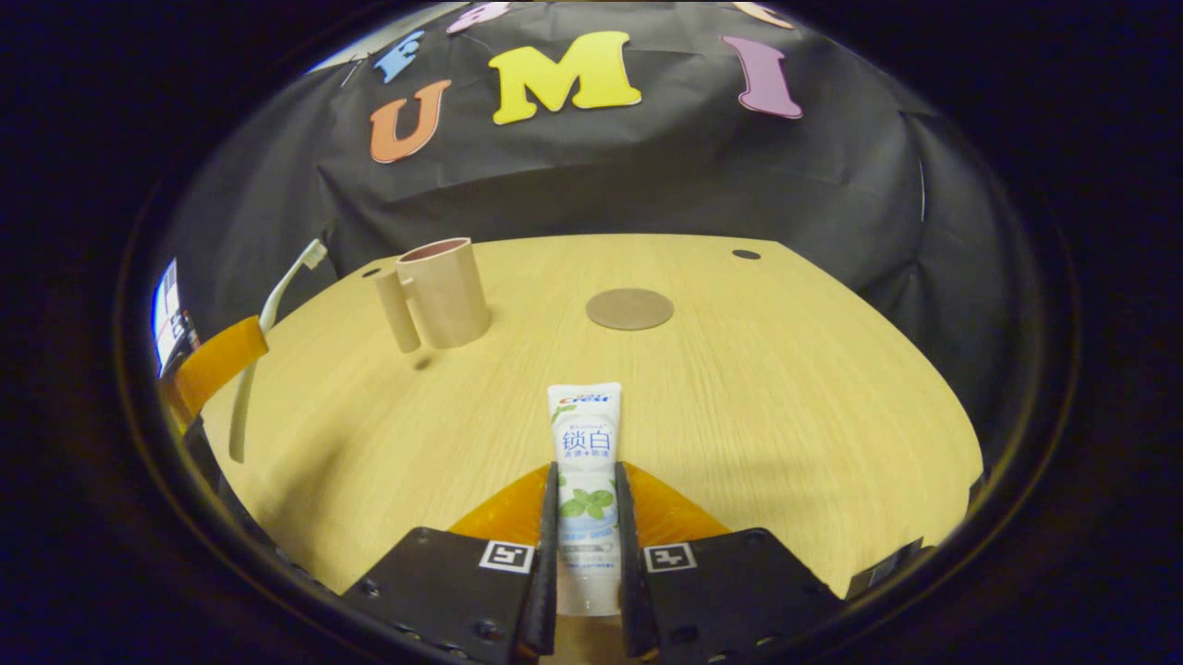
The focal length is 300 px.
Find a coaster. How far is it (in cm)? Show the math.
Position in the image: (622, 308)
Edges: (586, 309), (673, 309)
Apparent span = 673 − 586 = 87 px
Real span ≈ 9.2 cm
Distance from the camera = focal length × real span ÷ apparent span = 300 × 9.2 ÷ 87 = 31.7 cm
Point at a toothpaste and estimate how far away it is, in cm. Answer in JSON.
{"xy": [589, 504], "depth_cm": 10.9}
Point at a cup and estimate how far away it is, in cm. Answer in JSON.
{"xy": [429, 284], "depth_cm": 22.0}
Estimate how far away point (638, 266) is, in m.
0.425
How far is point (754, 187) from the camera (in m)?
0.482
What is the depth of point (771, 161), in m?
0.425
